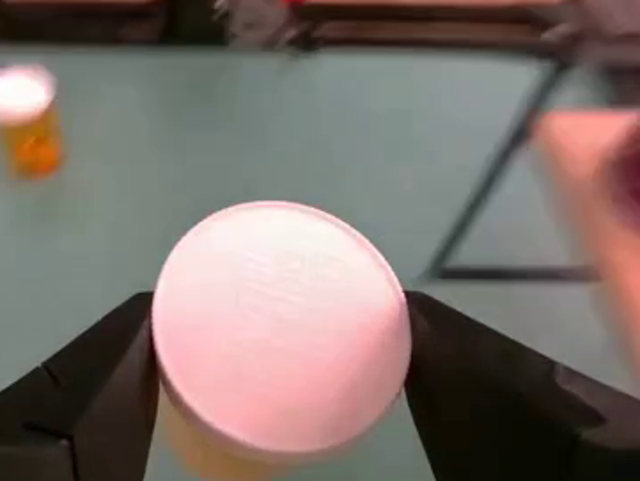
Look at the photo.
range the surface at (x=52, y=141) to the surface at (x=389, y=473): 31 cm.
range the surface at (x=48, y=112) to the surface at (x=66, y=386): 35 cm.
range the surface at (x=46, y=39) to the surface at (x=144, y=171): 18 cm.
the surface at (x=48, y=112) depth estimate: 37 cm.
